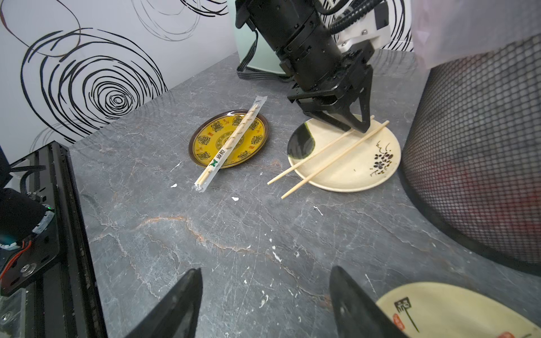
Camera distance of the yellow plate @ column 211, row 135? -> Roughly 37.8 centimetres from the viewpoint.
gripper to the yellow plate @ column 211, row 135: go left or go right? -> Left, I think.
